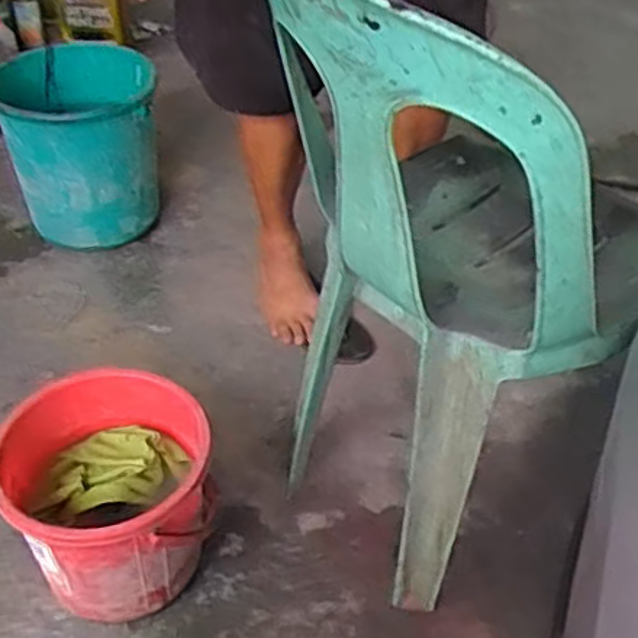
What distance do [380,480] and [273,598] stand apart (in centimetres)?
23.7

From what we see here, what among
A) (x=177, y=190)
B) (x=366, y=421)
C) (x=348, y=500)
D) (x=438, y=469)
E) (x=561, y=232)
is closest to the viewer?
(x=561, y=232)

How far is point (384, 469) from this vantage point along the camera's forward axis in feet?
4.082

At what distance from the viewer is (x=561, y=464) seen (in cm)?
121.9

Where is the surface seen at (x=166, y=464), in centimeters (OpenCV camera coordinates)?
(-19.1, 18.2, 106.6)

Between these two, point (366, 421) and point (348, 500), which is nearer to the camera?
point (348, 500)

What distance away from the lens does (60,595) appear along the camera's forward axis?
102.6cm

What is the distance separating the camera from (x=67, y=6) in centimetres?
216.9

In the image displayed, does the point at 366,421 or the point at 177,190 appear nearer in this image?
the point at 366,421

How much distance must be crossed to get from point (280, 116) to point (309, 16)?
0.568 m

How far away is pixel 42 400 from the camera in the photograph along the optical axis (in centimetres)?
105.2

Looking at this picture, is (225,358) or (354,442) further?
(225,358)

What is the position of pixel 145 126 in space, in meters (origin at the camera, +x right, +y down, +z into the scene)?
(-0.302, -0.335, 1.482)

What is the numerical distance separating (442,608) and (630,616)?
1.758 ft

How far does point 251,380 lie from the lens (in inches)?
54.18

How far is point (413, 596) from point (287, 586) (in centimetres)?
16.2

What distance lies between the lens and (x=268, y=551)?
44.58 inches

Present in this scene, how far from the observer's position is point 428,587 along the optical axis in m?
1.058

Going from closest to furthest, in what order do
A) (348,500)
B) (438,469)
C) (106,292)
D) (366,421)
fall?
(438,469) → (348,500) → (366,421) → (106,292)

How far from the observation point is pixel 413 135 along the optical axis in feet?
3.892

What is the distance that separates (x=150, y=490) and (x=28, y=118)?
0.763 metres

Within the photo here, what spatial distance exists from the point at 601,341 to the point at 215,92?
0.690 m

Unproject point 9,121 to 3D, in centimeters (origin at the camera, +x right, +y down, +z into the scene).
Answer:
(-53.3, -34.1, 146.7)
